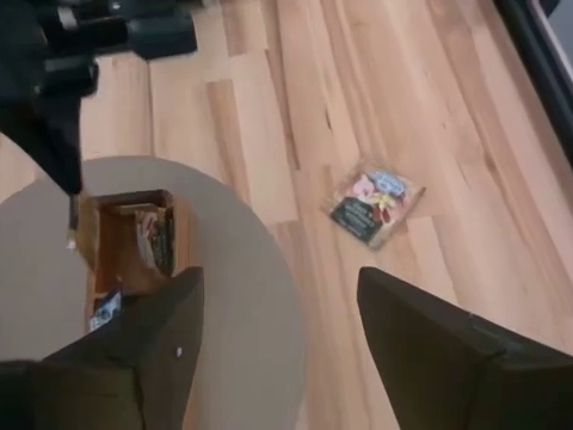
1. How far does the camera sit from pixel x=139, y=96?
approximately 42.6 centimeters
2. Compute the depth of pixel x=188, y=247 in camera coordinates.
approximately 35.1 centimeters
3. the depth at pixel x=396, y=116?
approximately 40.2 centimeters
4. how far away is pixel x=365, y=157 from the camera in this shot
approximately 38.9 centimeters
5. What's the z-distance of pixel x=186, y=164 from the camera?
approximately 39.5 centimeters
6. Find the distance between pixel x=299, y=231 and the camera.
approximately 36.7 centimeters
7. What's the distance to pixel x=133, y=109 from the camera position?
approximately 42.0 centimeters
